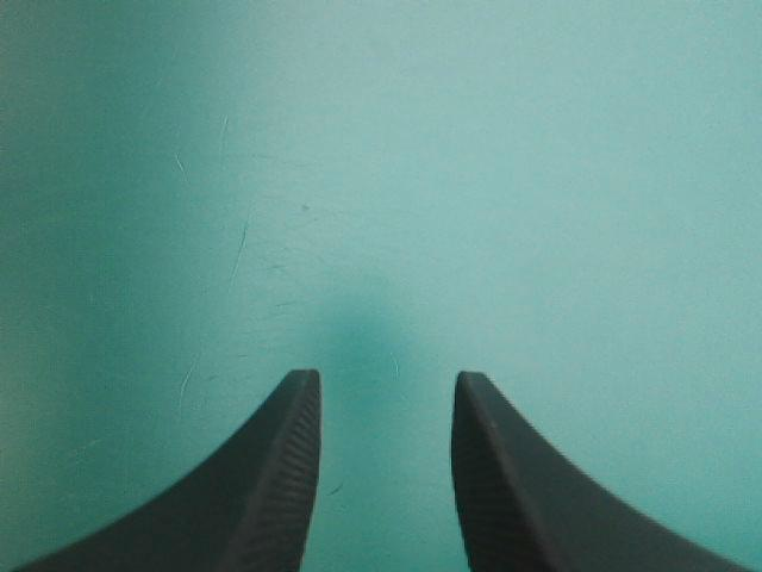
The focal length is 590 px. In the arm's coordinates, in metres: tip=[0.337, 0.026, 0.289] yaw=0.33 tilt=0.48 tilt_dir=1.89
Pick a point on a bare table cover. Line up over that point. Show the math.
Bare table cover: pixel (476, 180)
Spot straight below the gripper: (376, 359)
Error right in the picture ≈ 0.057 m
Error up in the picture ≈ 0.104 m
Picture right, in the arm's axes = (cos(yaw), sin(yaw)) = (cos(0.33), sin(0.33)) = (0.946, 0.324)
Picture up, in the arm's axes = (-sin(yaw), cos(yaw)) = (-0.324, 0.946)
Move = error right * picture right + error up * picture up = 0.057 * (0.946, 0.324) + 0.104 * (-0.324, 0.946) = (0.020, 0.117) m
Goal = tip + move = (0.337, 0.026) + (0.020, 0.117) = (0.357, 0.143) m
Distance to move = sqrt(0.020^2 + 0.117^2) = 0.119 m
Lined up before the move (within 0.02 m)? 0.119 >= 0.02, so no
